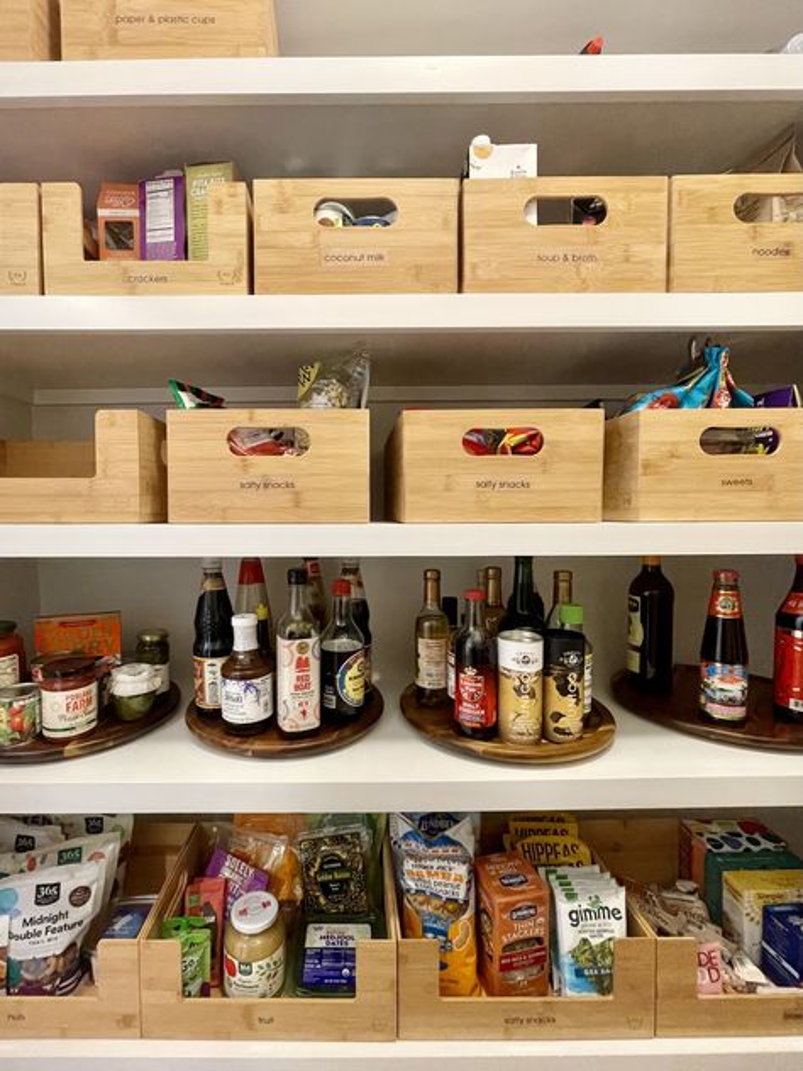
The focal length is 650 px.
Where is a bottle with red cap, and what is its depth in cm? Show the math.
Position in the image: (724, 654)
Endpoints: (722, 724), (725, 570)
Span in the image = √((725 − 722)² + (724 − 570)²) = 154 px
Physical span ≈ 22.0 cm
Depth = focal length × physical span / span in the image = 650 × 22.0 / 154 = 92.9 cm
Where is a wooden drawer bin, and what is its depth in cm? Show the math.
Position in the image: (527, 1010)
Endpoints: (398, 1007), (653, 990)
Span in the image = √((653 − 398)² + (1007 − 990)²) = 256 px
Physical span ≈ 31.3 cm
Depth = focal length × physical span / span in the image = 650 × 31.3 / 256 = 79.5 cm
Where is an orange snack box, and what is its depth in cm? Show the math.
Position in the image: (512, 927)
Endpoints: (505, 853), (519, 995)
Span in the image = √((519 − 505)² + (995 − 853)²) = 143 px
Physical span ≈ 18.5 cm
Depth = focal length × physical span / span in the image = 650 × 18.5 / 143 = 84.1 cm
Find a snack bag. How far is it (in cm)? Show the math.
Position in the image: (439, 890)
Endpoints: (422, 814), (461, 995)
Span in the image = √((461 − 422)² + (995 − 814)²) = 185 px
Physical span ≈ 24.7 cm
Depth = focal length × physical span / span in the image = 650 × 24.7 / 185 = 86.8 cm
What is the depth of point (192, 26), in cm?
81.0
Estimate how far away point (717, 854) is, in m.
0.99
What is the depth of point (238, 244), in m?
0.80
